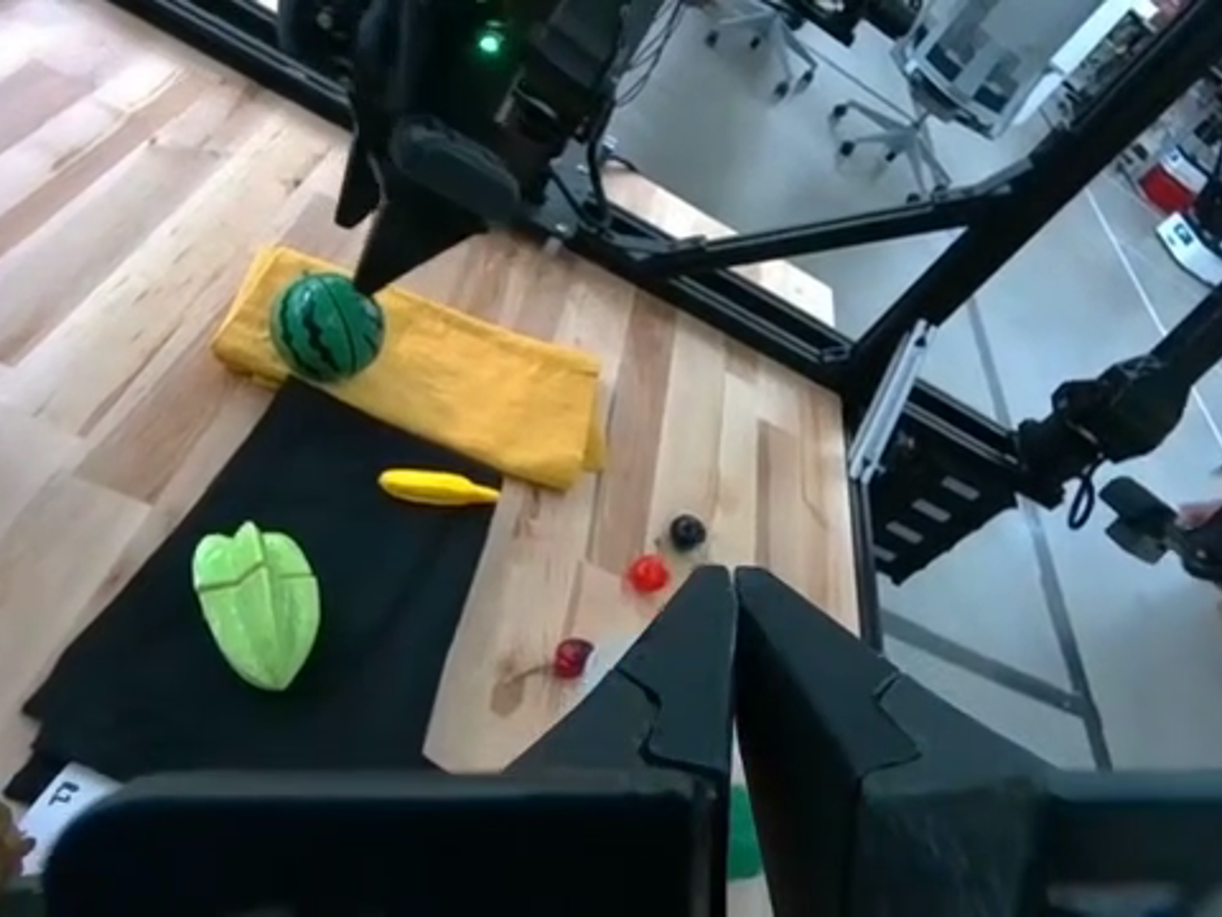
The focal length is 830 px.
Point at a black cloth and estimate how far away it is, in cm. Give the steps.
Position in the image: (146, 709)
Edges: (130, 582), (442, 667)
Span in pixels = sqrt((442 - 130)^2 + (667 - 582)^2) = 323 px
Real span: about 14.7 cm
Depth = focal length * real span / span in pixels = 830 * 14.7 / 323 = 37.8 cm
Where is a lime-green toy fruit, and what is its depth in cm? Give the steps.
Position in the image: (253, 574)
Edges: (237, 531), (288, 683)
Span in pixels = sqrt((288 - 237)^2 + (683 - 531)^2) = 160 px
Real span: about 7.4 cm
Depth = focal length * real span / span in pixels = 830 * 7.4 / 160 = 38.4 cm
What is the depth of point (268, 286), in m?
0.506
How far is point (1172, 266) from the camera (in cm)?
516.5
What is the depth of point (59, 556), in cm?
37.0
